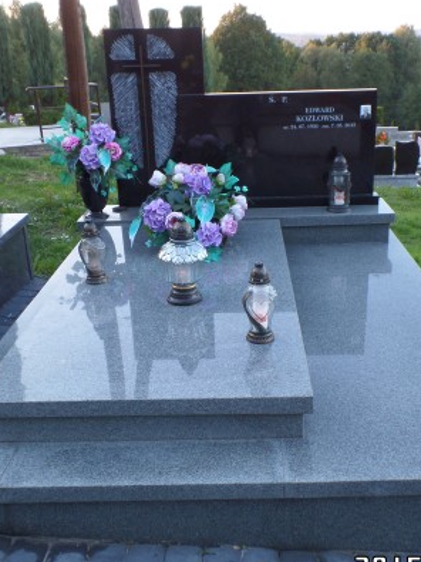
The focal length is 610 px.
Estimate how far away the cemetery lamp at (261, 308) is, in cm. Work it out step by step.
Edge pixels: (261, 262), (256, 344)
Actual span ≈ 29.7 cm
Apparent span = sqrt((261 - 256)^2 + (344 - 262)^2) = 82 px
Distance from the camera = focal length * actual span / apparent span = 610 * 29.7 / 82 = 220.9 cm
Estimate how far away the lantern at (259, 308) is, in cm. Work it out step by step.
Edge pixels: (261, 262), (256, 344)
Actual span ≈ 29.8 cm
Apparent span = sqrt((261 - 256)^2 + (344 - 262)^2) = 82 px
Distance from the camera = focal length * actual span / apparent span = 610 * 29.8 / 82 = 221.7 cm
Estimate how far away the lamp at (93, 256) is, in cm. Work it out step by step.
Edge pixels: (90, 220), (92, 284)
Actual span ≈ 29.4 cm
Apparent span = sqrt((92 - 90)^2 + (284 - 220)^2) = 64 px
Distance from the camera = focal length * actual span / apparent span = 610 * 29.4 / 64 = 280.2 cm
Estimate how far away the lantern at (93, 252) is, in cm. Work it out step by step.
Edge pixels: (90, 220), (92, 284)
Actual span ≈ 29.5 cm
Apparent span = sqrt((92 - 90)^2 + (284 - 220)^2) = 64 px
Distance from the camera = focal length * actual span / apparent span = 610 * 29.5 / 64 = 281.2 cm
